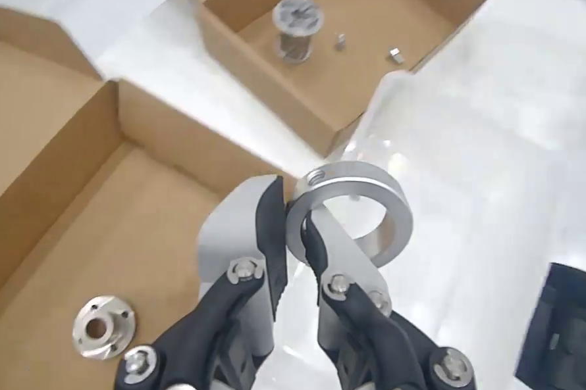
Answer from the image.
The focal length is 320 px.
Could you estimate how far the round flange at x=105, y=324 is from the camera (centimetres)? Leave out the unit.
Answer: 29.8
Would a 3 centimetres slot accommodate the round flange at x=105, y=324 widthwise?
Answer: Nope.
